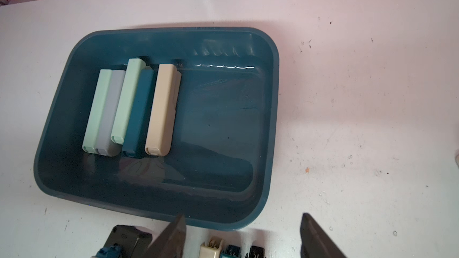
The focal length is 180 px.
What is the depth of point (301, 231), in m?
0.095
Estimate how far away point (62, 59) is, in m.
0.401
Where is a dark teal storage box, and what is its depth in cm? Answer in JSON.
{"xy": [209, 182], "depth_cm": 28.5}
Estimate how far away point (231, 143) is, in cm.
29.2
